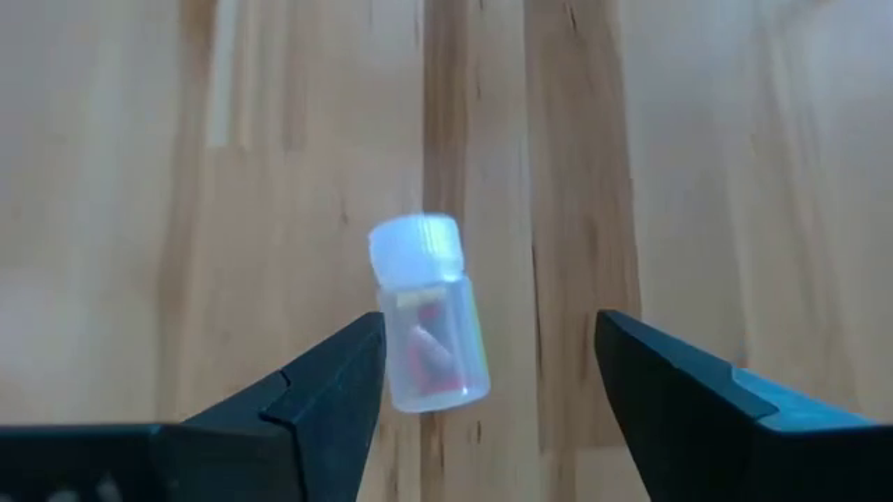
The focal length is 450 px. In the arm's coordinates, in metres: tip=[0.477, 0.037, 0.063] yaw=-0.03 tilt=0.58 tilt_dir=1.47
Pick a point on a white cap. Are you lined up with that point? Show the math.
White cap: at (416, 257)
Going straight down, the gripper lands at: (479, 335)
Gap right in the picture ≈ -0.022 m
Gap up in the picture ≈ 0.024 m
Picture right, in the arm's axes = (cos(yaw), sin(yaw)) = (cos(-0.03), sin(-0.03)) = (1.000, -0.030)
Picture up, in the arm's axes = (-sin(yaw), cos(yaw)) = (0.030, 1.000)
Move = gap right × picture right + gap up × picture up = -0.022 × (1.000, -0.030) + 0.024 × (0.030, 1.000) = (-0.021, 0.025) m
Target = tip + move = (0.477, 0.037) + (-0.021, 0.025) = (0.456, 0.062) m
Distance to move = √((-0.021)² + 0.025²) = 0.033 m
Lined up (within 0.02 m)? 0.033 ≥ 0.02, so no
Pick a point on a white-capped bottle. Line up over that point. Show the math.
White-capped bottle: at (438, 377)
Going straight down, the gripper lands at: (479, 335)
Gap right in the picture ≈ -0.014 m
Gap up in the picture ≈ -0.014 m
Picture right, in the arm's axes = (cos(yaw), sin(yaw)) = (cos(-0.03), sin(-0.03)) = (1.000, -0.030)
Picture up, in the arm's axes = (-sin(yaw), cos(yaw)) = (0.030, 1.000)
Move = gap right × picture right + gap up × picture up = -0.014 × (1.000, -0.030) + (-0.014) × (0.030, 1.000) = (-0.014, -0.014) m
Target = tip + move = (0.477, 0.037) + (-0.014, -0.014) = (0.463, 0.023) m
Distance to move = √((-0.014)² + (-0.014)²) = 0.01980 m
Lined up before moving (within 0.02 m)? 0.01980 < 0.02, so yes
